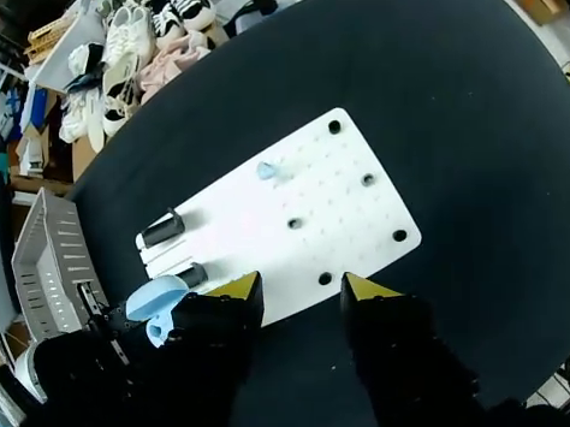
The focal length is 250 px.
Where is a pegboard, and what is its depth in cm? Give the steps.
Pixel: (321, 201)
Endpoints: (234, 169), (315, 304)
Span in the image = √((315 - 234)² + (304 - 169)²) = 157 px
Real span ≈ 16.0 cm
Depth = focal length · real span / span in the image = 250 · 16.0 / 157 = 25.5 cm
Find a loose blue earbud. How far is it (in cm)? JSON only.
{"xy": [267, 171], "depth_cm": 22.0}
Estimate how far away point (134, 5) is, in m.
0.648
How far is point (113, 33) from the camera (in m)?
0.561
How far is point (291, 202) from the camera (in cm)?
24.6
